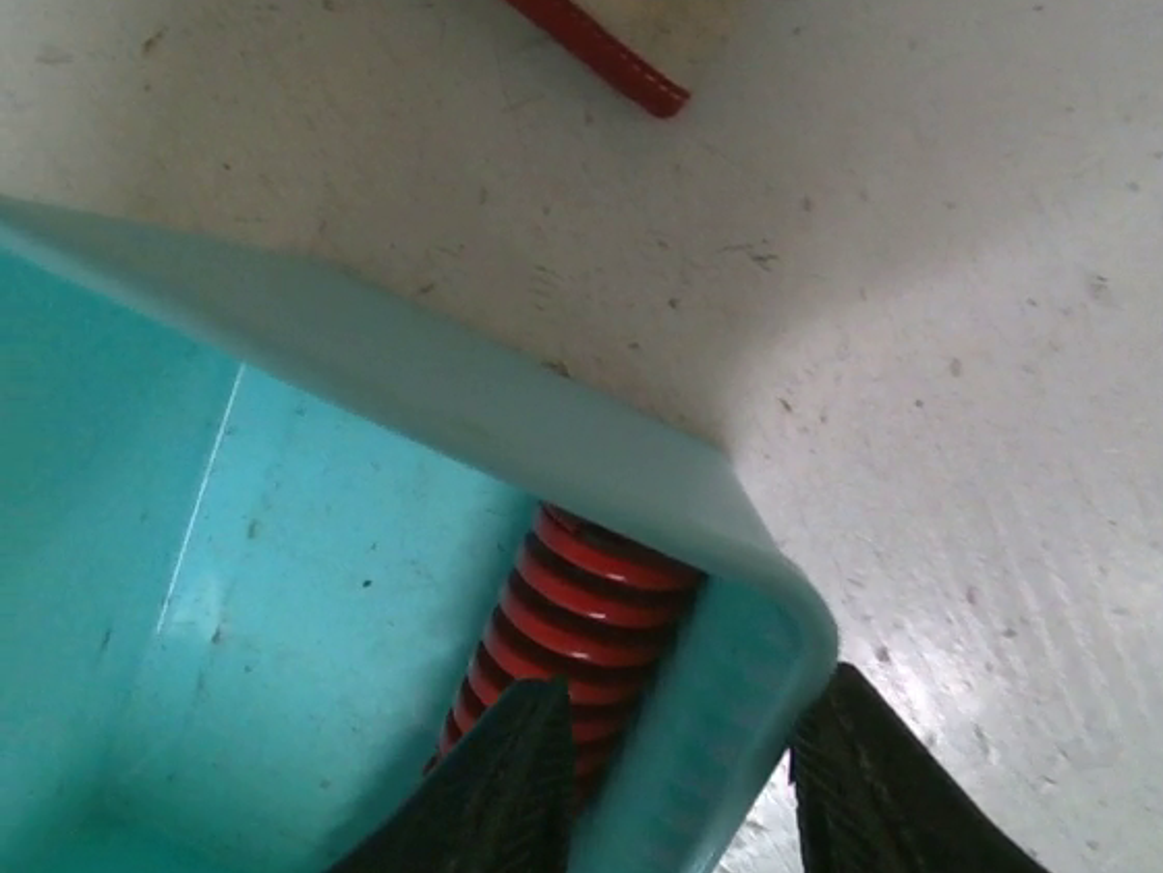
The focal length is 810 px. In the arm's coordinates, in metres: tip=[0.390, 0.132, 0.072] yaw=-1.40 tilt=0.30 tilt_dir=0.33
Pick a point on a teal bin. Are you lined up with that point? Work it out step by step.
Teal bin: at (249, 621)
Spot straight below the gripper: (676, 617)
Gap right in the image: about -0.086 m
Gap up in the image: about -0.014 m
Image right, in the arm's axes = (cos(yaw), sin(yaw)) = (cos(-1.40), sin(-1.40)) = (0.170, -0.985)
Image up, in the arm's axes = (-sin(yaw), cos(yaw)) = (0.985, 0.170)
Move = gap right * image right + gap up * image up = -0.086 * (0.170, -0.985) + (-0.014) * (0.985, 0.170) = (-0.028, 0.082) m
Target = tip + move = (0.390, 0.132) + (-0.028, 0.082) = (0.362, 0.214) m
Distance to move = sqrt((-0.028)^2 + 0.082^2) = 0.087 m
Lined up (within 0.02 m)? 0.087 >= 0.02, so no
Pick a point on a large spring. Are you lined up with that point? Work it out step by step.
Large spring: at (591, 625)
Spot straight below the gripper: (676, 617)
Gap right in the image: about -0.012 m
Gap up in the image: about -0.001 m
Image right, in the arm's axes = (cos(yaw), sin(yaw)) = (cos(-1.40), sin(-1.40)) = (0.170, -0.985)
Image up, in the arm's axes = (-sin(yaw), cos(yaw)) = (0.985, 0.170)
Move = gap right * image right + gap up * image up = -0.012 * (0.170, -0.985) + (-0.001) * (0.985, 0.170) = (-0.003, 0.012) m
Target = tip + move = (0.390, 0.132) + (-0.003, 0.012) = (0.387, 0.144) m
Distance to move = sqrt((-0.003)^2 + 0.012^2) = 0.012 m
Lined up (within 0.02 m)? 0.012 < 0.02, so yes
